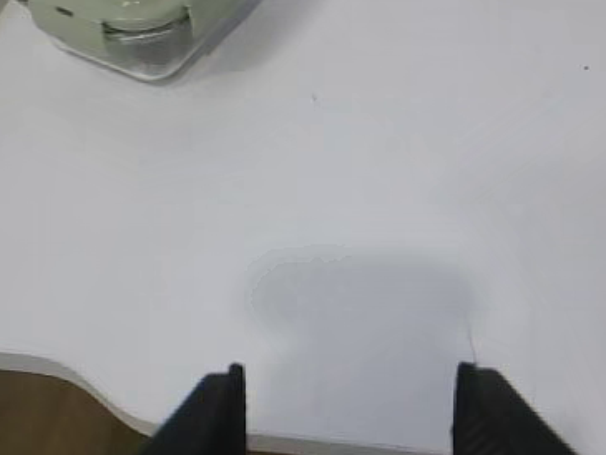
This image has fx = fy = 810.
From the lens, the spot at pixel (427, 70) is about 46.3 cm away.
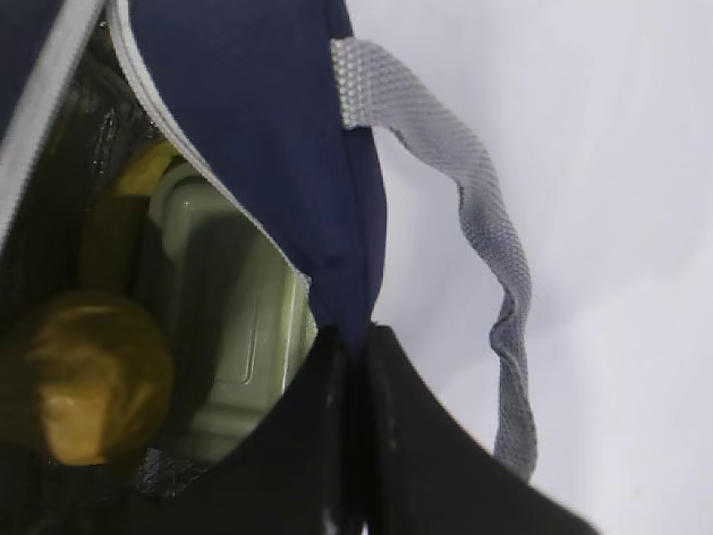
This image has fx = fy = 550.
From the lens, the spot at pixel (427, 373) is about 34.1 cm away.
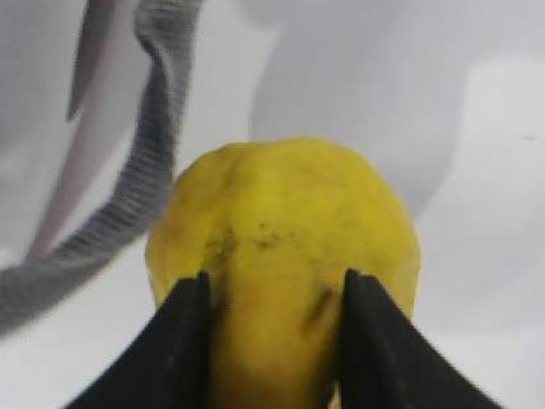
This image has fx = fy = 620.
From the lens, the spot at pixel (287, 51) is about 22.8 cm away.
